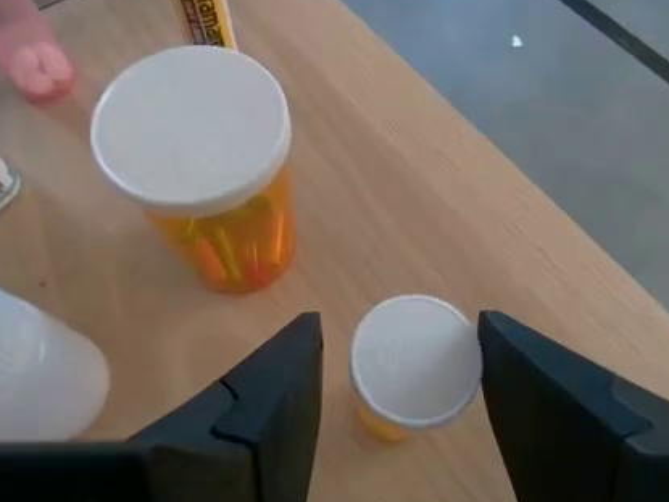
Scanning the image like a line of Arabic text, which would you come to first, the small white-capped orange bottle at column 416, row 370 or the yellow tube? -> The small white-capped orange bottle.
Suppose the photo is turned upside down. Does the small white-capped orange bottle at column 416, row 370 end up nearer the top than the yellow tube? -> Yes.
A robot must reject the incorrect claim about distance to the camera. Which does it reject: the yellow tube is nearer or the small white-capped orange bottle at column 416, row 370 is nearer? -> The yellow tube is nearer.
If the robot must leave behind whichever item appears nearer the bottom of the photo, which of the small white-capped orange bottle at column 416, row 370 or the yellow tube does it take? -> The yellow tube.
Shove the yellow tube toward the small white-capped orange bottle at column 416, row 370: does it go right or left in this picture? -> Right.
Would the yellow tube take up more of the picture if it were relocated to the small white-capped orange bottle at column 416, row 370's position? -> Yes.
